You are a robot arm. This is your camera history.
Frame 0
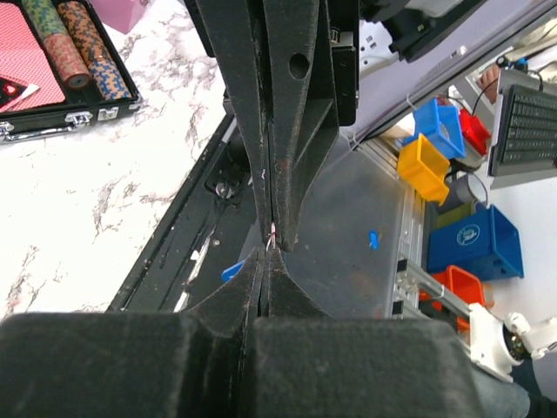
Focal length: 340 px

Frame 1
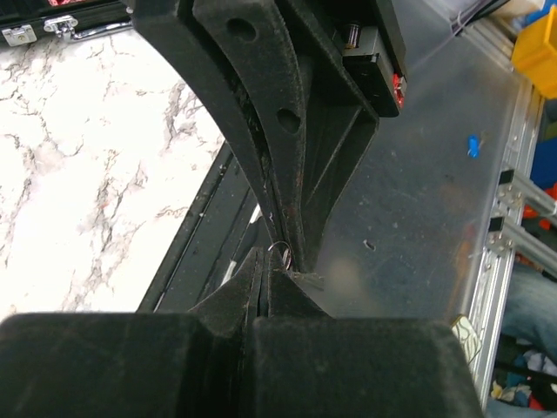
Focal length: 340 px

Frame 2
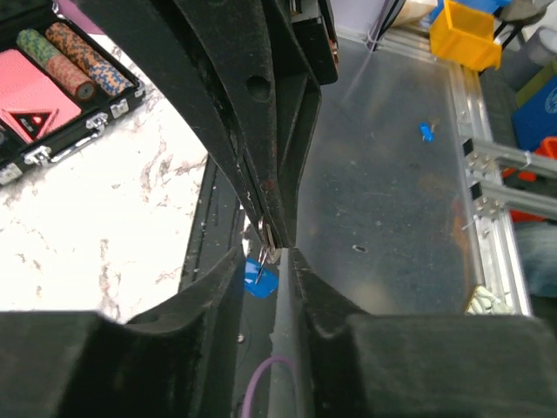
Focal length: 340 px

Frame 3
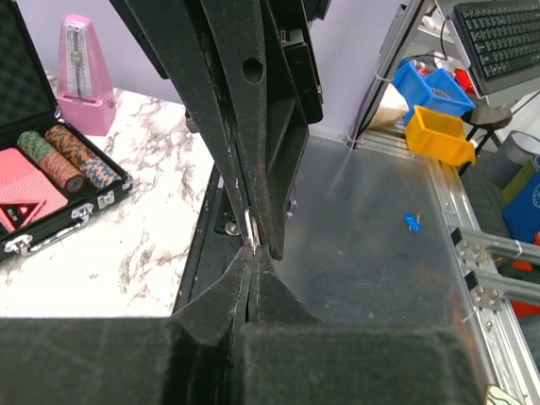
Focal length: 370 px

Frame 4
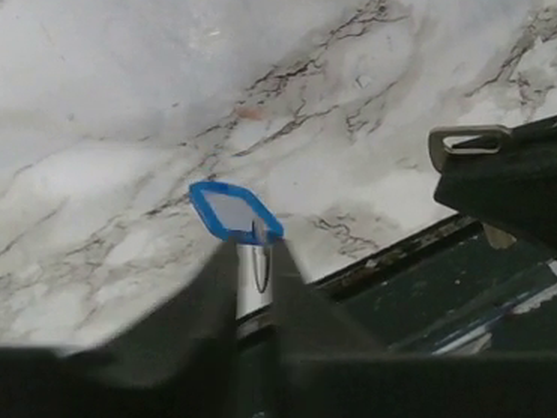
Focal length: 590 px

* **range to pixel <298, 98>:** 23.3cm
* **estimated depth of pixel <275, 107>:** 23.0cm
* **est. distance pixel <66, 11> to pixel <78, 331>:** 12.5cm
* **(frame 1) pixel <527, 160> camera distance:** 75.0cm
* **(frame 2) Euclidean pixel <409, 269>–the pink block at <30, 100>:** 65.9cm
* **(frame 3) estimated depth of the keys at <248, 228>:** 15.8cm
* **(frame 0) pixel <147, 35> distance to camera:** 63.5cm
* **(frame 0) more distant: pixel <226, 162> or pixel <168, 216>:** Pixel <226, 162>
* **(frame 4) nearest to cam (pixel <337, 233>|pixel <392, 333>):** Pixel <337, 233>
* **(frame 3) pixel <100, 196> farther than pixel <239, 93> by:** 43.6cm
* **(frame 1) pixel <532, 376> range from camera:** 112.6cm
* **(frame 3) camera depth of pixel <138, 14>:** 14.0cm
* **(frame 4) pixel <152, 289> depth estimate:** 24.3cm
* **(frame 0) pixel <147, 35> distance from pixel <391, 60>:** 45.4cm
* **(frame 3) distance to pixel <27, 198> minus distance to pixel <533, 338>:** -16.9cm
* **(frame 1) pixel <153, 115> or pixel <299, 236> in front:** Pixel <299, 236>
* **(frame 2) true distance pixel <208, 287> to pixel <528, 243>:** 86.2cm
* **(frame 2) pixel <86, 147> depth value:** 53.0cm
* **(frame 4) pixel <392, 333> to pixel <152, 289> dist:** 13.8cm
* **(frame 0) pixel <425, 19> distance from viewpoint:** 42.8cm
